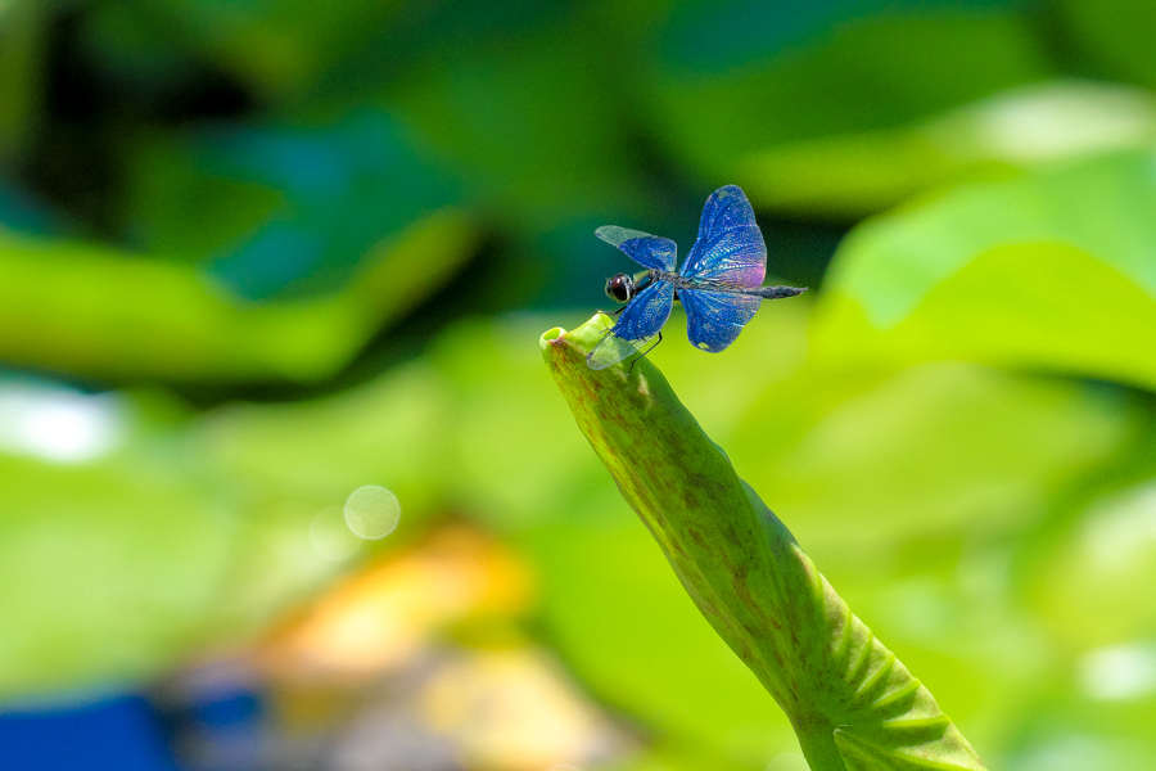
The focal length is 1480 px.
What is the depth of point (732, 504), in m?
0.256
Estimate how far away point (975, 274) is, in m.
0.377
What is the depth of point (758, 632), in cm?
26.2
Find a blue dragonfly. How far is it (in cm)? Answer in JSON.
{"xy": [696, 285], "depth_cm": 26.7}
